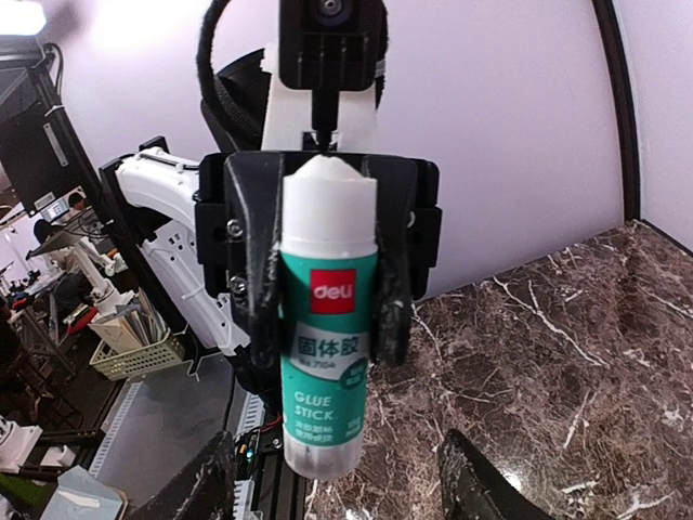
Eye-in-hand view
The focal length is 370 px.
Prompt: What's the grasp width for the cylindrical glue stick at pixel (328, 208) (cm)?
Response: 2cm

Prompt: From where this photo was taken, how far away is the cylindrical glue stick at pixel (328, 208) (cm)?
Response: 8cm

